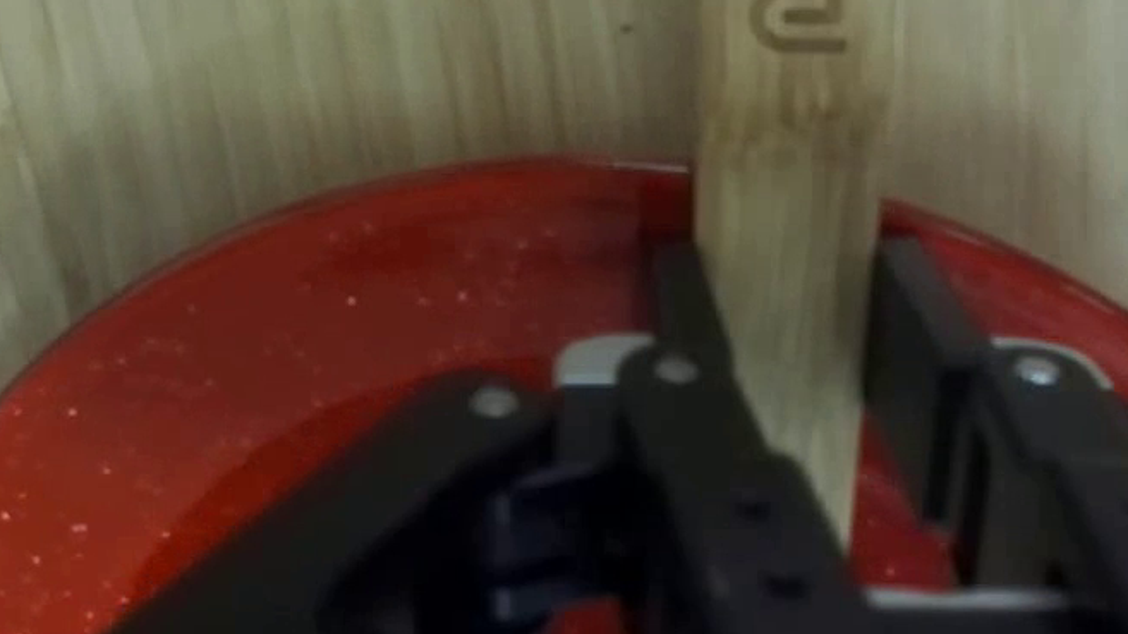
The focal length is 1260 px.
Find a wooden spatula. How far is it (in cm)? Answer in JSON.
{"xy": [788, 177], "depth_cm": 15.6}
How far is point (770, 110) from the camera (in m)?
0.15
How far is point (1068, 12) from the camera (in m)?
0.18
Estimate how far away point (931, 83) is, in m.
0.19
